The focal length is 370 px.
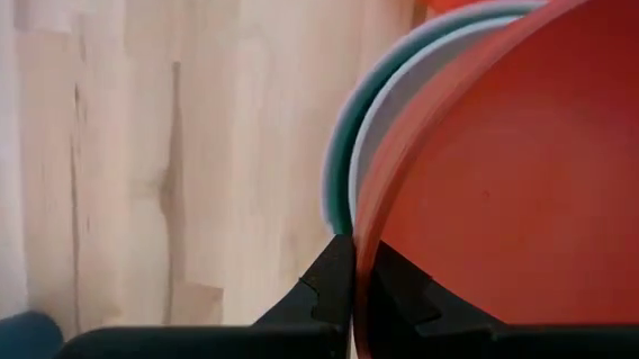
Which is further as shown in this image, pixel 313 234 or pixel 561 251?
pixel 313 234

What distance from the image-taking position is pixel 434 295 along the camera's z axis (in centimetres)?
6.6

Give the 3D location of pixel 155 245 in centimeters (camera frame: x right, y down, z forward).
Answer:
(-13.4, 5.4, 29.7)

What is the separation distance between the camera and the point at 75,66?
0.922 ft

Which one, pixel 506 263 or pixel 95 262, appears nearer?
pixel 506 263

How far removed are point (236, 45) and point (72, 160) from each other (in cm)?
16.3

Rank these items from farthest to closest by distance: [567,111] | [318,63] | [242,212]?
1. [242,212]
2. [318,63]
3. [567,111]

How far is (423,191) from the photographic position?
115 millimetres

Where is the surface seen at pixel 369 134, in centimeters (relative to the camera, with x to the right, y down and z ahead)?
(2.3, -2.0, 16.6)

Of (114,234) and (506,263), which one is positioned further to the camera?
(114,234)

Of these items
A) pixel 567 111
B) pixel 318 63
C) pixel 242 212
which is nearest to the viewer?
pixel 567 111

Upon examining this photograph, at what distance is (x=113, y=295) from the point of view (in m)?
0.31

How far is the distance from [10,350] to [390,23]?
1.220 ft

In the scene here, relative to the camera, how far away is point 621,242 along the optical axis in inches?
5.09

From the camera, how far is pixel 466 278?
0.413 feet

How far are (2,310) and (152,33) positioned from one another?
27.9 centimetres

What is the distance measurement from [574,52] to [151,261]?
307 millimetres

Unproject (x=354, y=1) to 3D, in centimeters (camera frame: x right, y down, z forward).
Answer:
(2.5, -12.4, 25.6)

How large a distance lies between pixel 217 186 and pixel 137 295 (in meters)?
0.12

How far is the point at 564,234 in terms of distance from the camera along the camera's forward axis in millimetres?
129

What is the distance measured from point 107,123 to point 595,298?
0.32 meters

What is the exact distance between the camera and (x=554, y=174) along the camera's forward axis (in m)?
0.12

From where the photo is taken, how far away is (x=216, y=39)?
0.27m
